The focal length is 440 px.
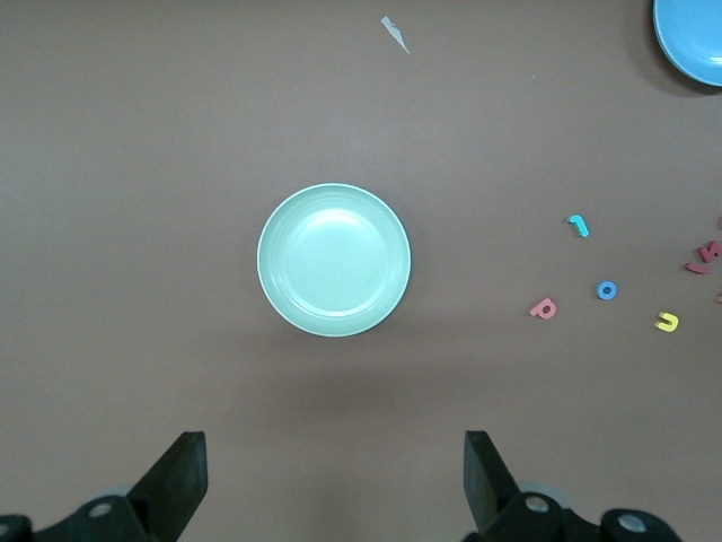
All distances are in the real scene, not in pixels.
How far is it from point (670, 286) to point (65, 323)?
830 millimetres

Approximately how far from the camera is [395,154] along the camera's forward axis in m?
0.570

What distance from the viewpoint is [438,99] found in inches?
22.10

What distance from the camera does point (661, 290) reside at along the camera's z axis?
587mm

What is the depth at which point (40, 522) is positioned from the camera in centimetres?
63.1

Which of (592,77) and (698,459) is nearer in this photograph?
(592,77)

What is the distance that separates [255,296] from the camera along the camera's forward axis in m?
0.594

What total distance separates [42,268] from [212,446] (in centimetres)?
34.0

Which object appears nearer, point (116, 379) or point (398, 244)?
point (398, 244)

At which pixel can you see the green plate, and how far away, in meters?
(334, 260), 0.583 meters

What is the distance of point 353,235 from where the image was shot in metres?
0.579

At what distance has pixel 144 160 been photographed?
0.574 meters

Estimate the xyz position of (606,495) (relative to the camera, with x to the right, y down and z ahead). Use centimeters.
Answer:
(34.7, 31.4, 62.1)

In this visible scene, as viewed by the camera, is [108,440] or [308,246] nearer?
[308,246]

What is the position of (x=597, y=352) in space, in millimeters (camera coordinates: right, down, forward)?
(320, 106, 598)

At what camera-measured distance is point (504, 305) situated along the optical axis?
591mm

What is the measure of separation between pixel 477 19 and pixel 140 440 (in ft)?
2.395

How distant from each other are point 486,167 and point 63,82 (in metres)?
0.562
